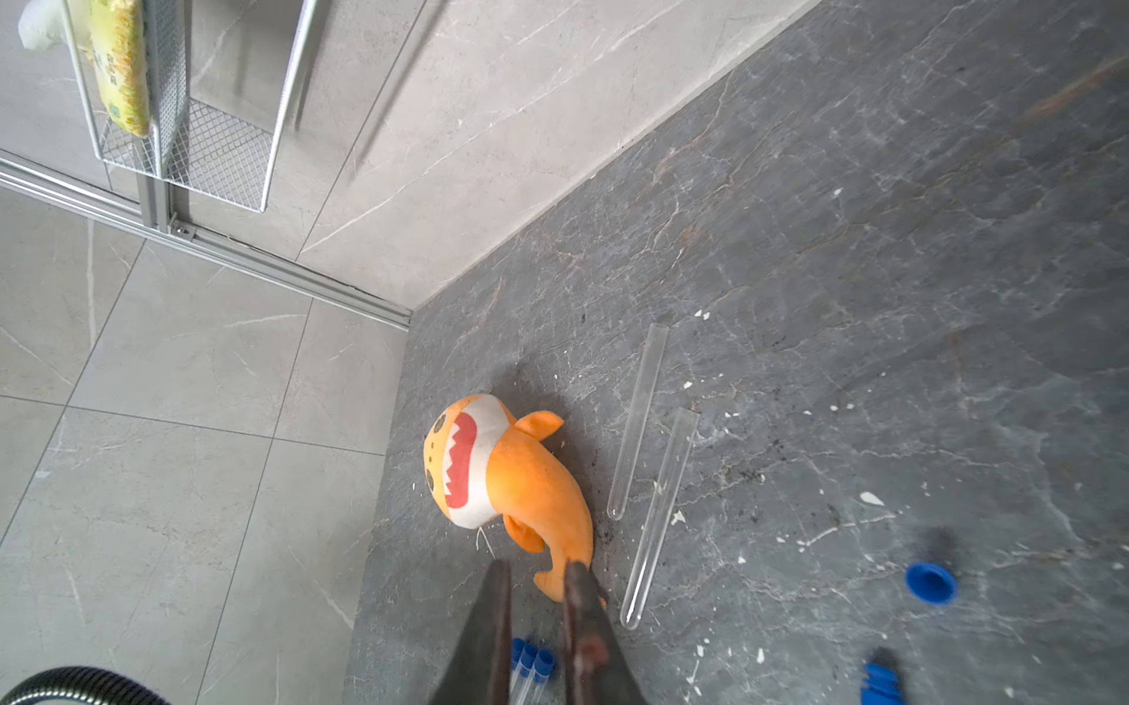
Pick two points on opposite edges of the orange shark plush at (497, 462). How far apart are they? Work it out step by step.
Physical size ~ 18.2 cm
Edge pixels: (439, 417), (592, 537)
Apparent size = sqrt((592 - 439)**2 + (537 - 417)**2) = 194 px
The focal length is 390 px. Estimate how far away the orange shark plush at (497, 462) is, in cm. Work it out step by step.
Depth = focal length * physical size / apparent size = 390 * 18.2 / 194 = 36.6 cm
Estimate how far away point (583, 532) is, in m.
0.312
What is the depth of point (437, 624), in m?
0.468
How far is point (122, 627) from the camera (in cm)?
53.0
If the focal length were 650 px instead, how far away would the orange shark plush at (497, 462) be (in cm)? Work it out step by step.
Depth = focal length * physical size / apparent size = 650 * 18.2 / 194 = 61.0 cm
